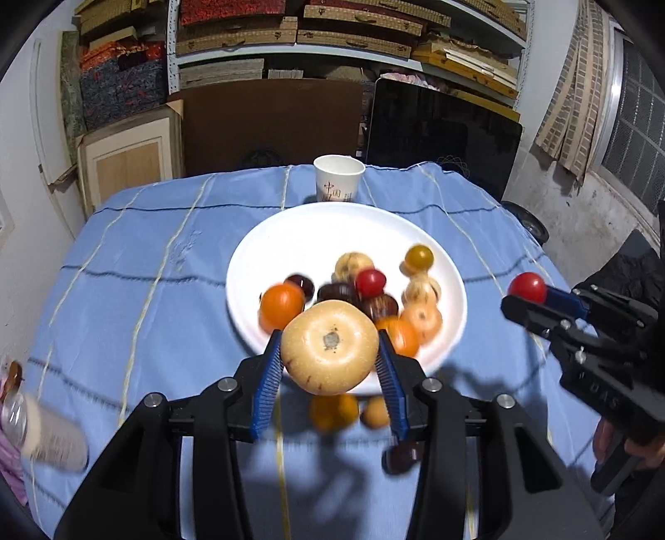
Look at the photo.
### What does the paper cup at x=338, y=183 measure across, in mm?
62 mm

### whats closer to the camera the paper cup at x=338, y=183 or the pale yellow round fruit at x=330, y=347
the pale yellow round fruit

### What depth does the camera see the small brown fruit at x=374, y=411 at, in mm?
177 mm

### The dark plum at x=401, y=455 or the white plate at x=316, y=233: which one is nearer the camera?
the dark plum

